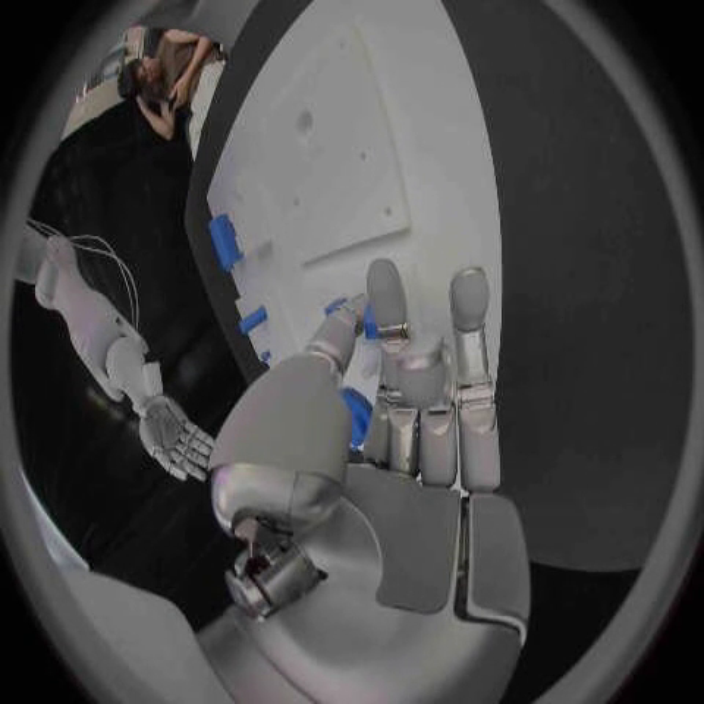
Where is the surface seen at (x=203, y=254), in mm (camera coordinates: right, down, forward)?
(-417, -215, 427)

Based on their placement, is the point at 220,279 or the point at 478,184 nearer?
the point at 478,184

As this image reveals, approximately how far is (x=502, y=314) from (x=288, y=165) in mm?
175

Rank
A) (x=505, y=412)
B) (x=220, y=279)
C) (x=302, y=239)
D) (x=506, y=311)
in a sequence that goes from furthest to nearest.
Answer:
(x=220, y=279), (x=302, y=239), (x=505, y=412), (x=506, y=311)

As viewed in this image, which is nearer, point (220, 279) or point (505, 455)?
point (505, 455)

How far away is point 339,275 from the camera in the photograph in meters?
0.157

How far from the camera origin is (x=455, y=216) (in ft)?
0.287

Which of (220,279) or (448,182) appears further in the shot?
(220,279)

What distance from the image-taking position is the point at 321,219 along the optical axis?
133 millimetres

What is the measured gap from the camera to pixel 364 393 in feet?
0.692

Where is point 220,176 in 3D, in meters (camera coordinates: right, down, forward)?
(-0.190, -0.198, 0.200)

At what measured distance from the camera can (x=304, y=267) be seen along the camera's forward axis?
0.593 feet

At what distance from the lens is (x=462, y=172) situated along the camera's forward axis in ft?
0.244

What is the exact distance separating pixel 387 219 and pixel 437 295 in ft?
0.154

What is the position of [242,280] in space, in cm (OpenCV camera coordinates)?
(-18.6, -9.5, 29.2)

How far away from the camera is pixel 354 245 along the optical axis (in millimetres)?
135

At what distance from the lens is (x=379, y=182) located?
0.096 m

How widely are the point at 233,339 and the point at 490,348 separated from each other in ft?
2.097

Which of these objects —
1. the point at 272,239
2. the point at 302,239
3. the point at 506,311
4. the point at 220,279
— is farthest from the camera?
the point at 220,279

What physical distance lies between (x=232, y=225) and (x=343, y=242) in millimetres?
209

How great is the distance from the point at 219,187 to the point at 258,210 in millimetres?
134

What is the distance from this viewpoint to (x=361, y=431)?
0.211 meters

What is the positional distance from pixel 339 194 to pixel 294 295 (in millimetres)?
120
